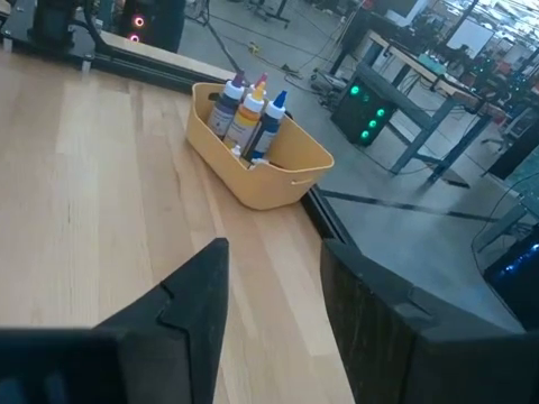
Along the tool axis, the blue-capped bottle at pixel (270, 124) sits beyond the tool tip by 43.7 centimeters.
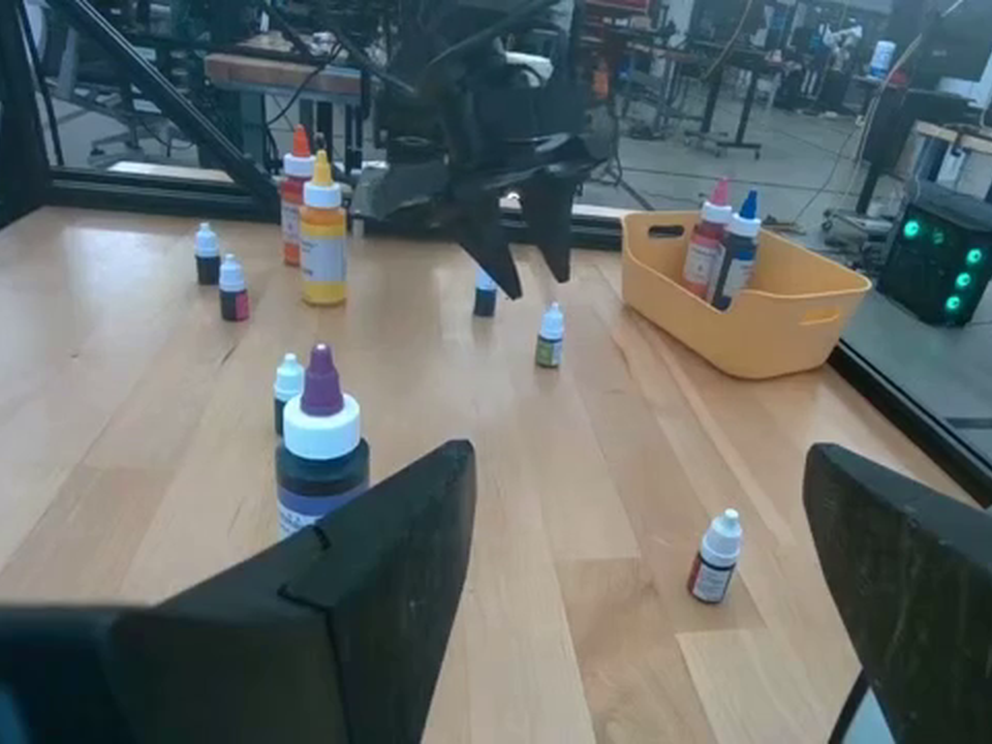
Along the tool axis, the purple-capped bottle at pixel (323, 447) sits beyond the tool tip by 11.8 centimeters.
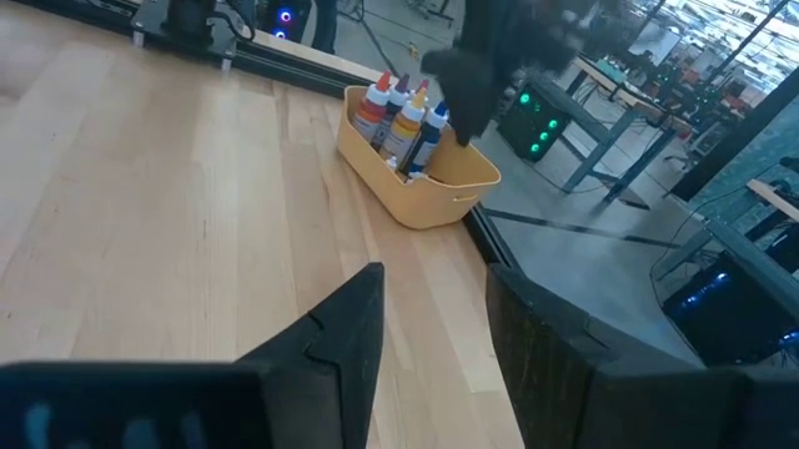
Along the tool axis, the blue-capped bottle at pixel (437, 117) sits beyond the tool tip by 44.3 centimeters.
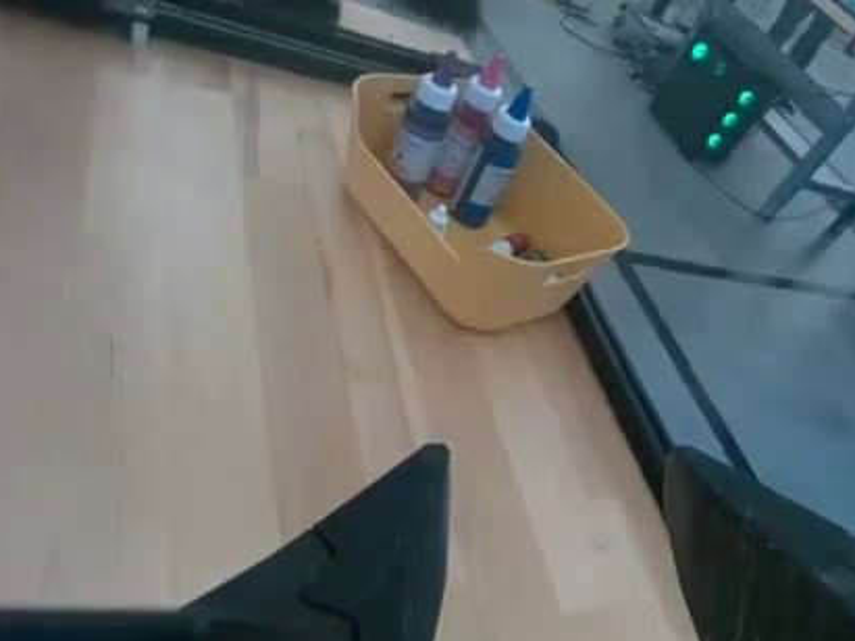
Along the tool axis, the blue-capped bottle at pixel (489, 169) sits beyond the tool tip by 43.8 centimeters.
